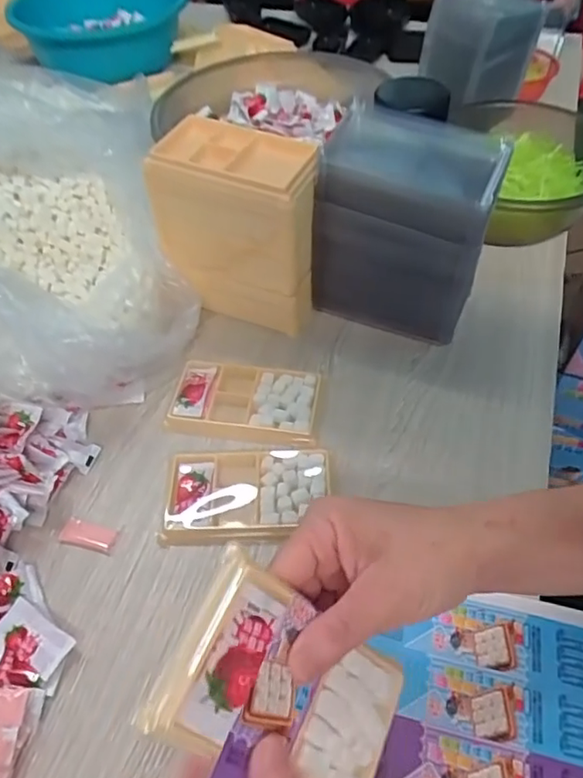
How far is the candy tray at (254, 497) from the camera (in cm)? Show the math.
Opposite edges: (166, 498), (329, 490)
Real size ≈ 12.6 cm
Size in pixels = √((329 − 166)² + (498 − 490)²) = 163 px
Focal length ≈ 580 px
Depth = focal length × real size ÷ size in pixels = 580 × 12.6 ÷ 163 = 44.8 cm
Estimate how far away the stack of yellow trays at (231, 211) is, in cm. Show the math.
Opposite edges: (231, 123), (231, 316)
Real size ≈ 18.0 cm
Size in pixels = 316 − 123 = 193 px
Depth = focal length × real size ÷ size in pixels = 580 × 18.0 ÷ 193 = 54.1 cm
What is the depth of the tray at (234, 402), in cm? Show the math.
Opposite edges: (174, 395), (316, 411)
Real size ≈ 12.5 cm
Size in pixels = √((316 − 174)² + (411 − 395)²) = 143 px
Depth = focal length × real size ÷ size in pixels = 580 × 12.5 ÷ 143 = 50.7 cm
